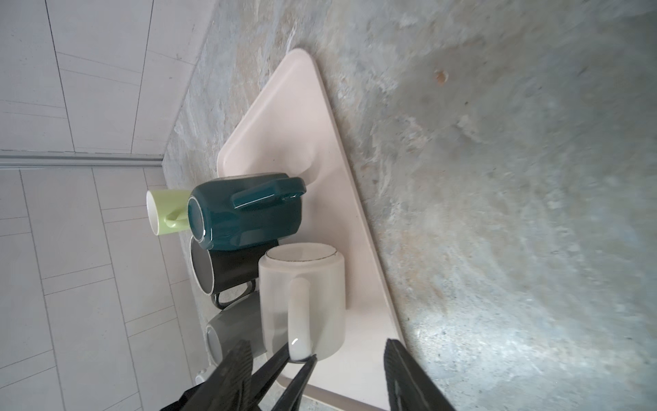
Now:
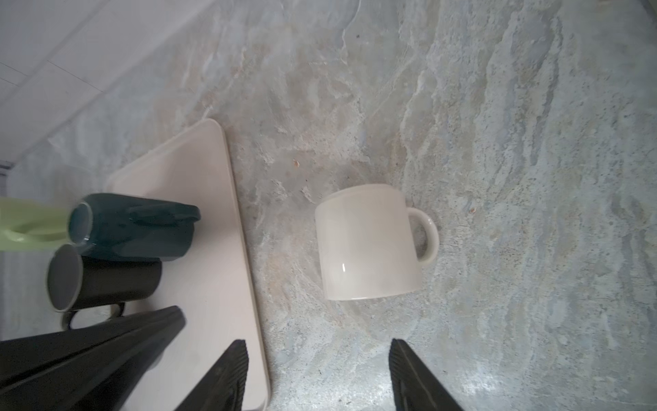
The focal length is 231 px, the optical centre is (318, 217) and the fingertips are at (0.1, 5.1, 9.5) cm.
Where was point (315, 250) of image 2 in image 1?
[491, 227]
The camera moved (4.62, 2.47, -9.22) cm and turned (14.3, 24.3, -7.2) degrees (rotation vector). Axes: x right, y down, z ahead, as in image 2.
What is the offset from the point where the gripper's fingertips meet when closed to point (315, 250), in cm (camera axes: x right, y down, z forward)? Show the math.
Match in image 1: (491, 227)
Lens distortion: small
Corrected for the turn = (491, 227) rotated by (-14.3, -24.3, 7.2) degrees = (368, 293)
Disparity in x = 368 - 315 = 53 px
Pixels from centre = 368 - 318 = 50 px
Depth = (focal length · move right - pixels from centre · move ahead) / disparity = (231 · 4.62 - 50 · (-9.22)) / 53 = (1067.22 - (-461)) / 53 = 1528.22 / 53 = 28.8 cm
Right of the camera ≈ -0.4 cm
Down from the camera ≈ 3.8 cm
From the fingertips = (right, down, depth) - fingertips = (-0.4, 3.8, 28.8) - (0.1, 5.1, 9.5) = (-0.5, -1.3, 19.3) cm
Between the fingers? no
